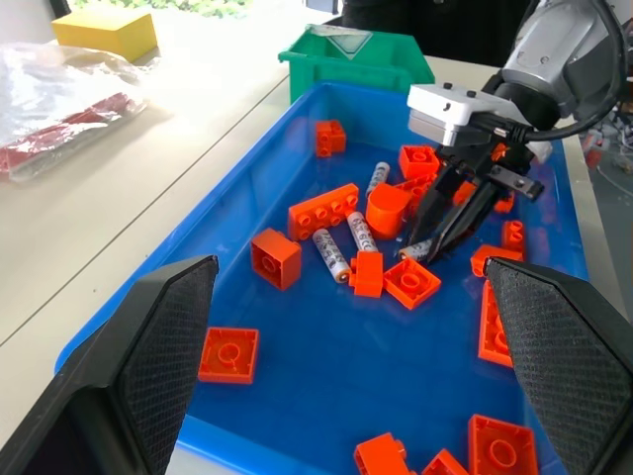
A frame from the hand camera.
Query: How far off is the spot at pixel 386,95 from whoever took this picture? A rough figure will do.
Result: ~37 centimeters
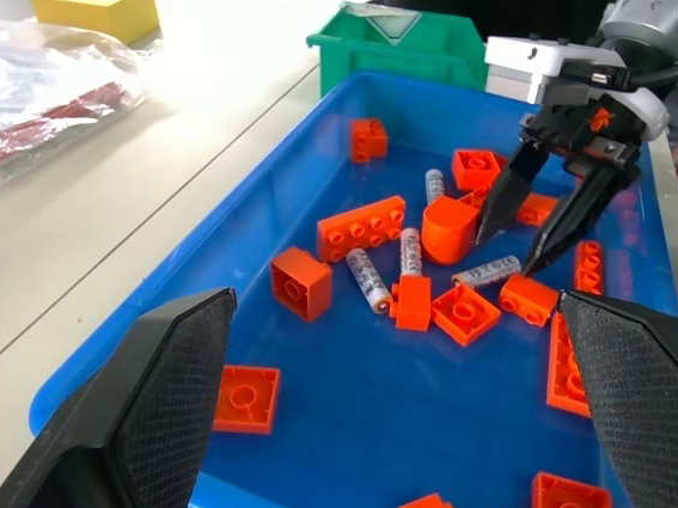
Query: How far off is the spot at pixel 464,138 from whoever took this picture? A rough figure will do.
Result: ~39 centimeters
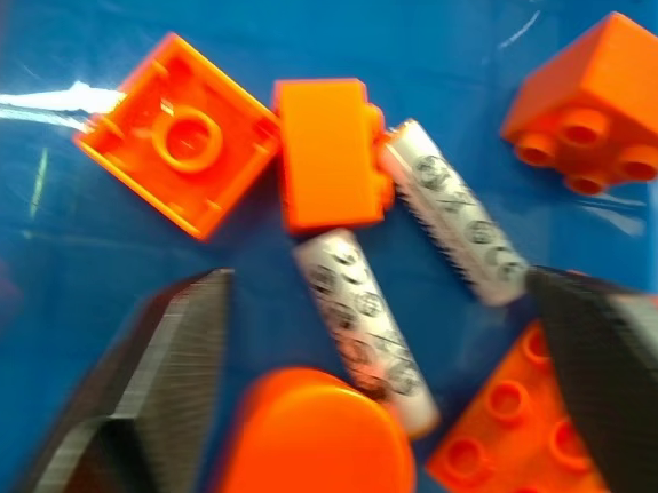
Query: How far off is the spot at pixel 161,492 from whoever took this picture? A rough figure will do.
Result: ~6 centimeters
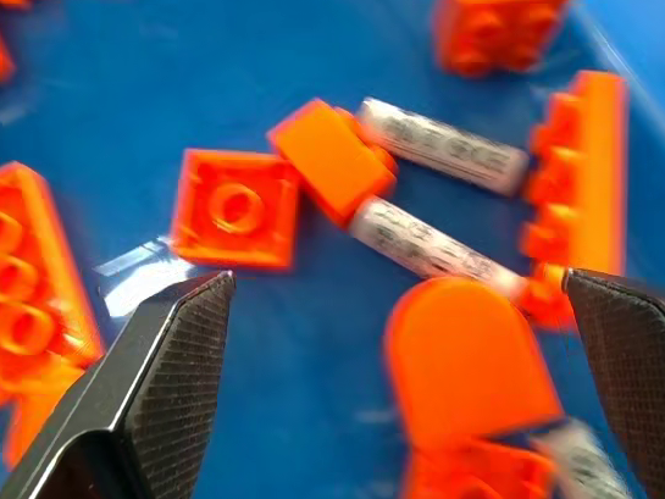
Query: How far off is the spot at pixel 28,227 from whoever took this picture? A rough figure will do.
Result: ~13 centimeters
